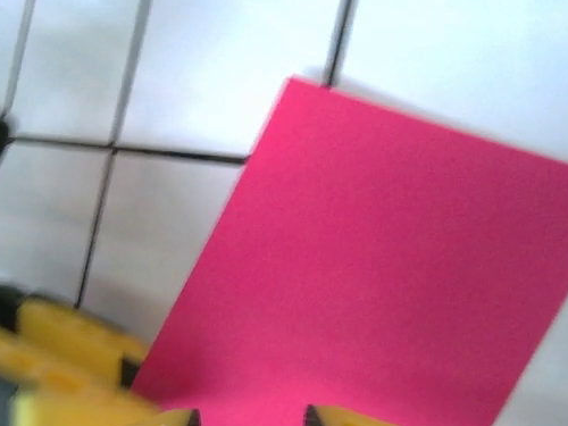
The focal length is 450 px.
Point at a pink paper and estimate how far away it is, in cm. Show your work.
Location: (392, 260)
Opposite edges: (202, 252), (501, 406)
Apparent size = sqrt((501 - 202)^2 + (406 - 252)^2) = 336 px
Physical size ≈ 10.0 cm
Depth = focal length * physical size / apparent size = 450 * 10.0 / 336 = 13.4 cm
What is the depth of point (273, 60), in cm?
15.8
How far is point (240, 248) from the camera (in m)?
0.15
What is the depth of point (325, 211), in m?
0.14
